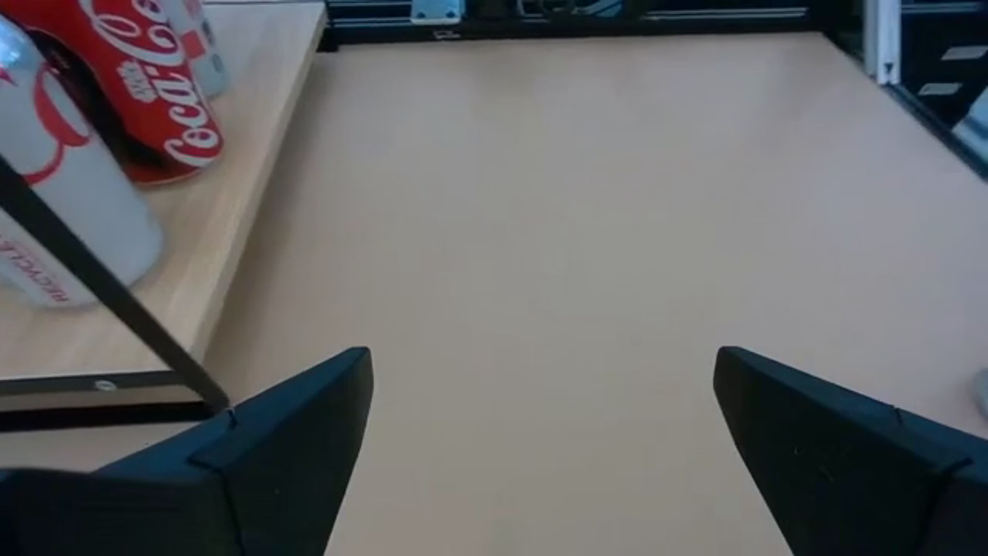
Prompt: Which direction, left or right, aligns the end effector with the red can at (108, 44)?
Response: left

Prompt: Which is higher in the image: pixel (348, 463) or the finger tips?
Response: the finger tips

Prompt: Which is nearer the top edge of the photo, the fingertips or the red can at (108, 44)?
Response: the red can at (108, 44)

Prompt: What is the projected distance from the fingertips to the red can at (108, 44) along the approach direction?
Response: 154 mm

